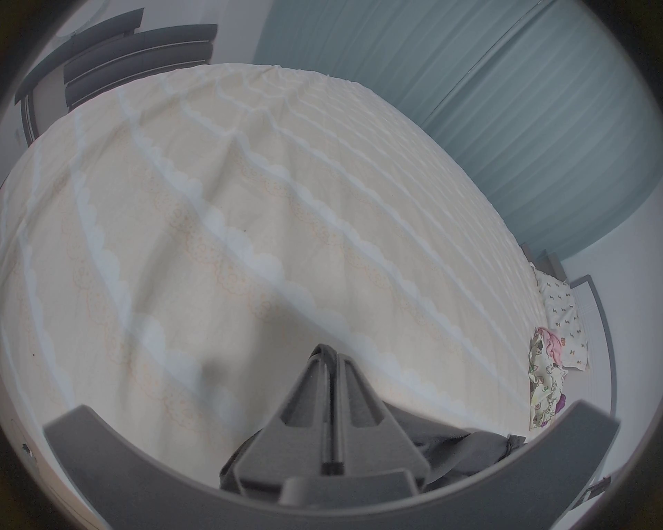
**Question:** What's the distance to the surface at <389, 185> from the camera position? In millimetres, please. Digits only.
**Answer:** 236

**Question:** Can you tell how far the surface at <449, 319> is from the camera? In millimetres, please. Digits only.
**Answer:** 178

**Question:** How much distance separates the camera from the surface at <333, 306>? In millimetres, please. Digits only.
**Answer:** 125

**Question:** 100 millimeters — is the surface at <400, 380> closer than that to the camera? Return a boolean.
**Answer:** False

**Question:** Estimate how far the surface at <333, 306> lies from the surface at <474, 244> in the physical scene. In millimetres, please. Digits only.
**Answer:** 367

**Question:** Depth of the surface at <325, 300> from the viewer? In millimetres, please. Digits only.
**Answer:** 124

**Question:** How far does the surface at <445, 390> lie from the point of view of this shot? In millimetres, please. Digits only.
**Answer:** 136

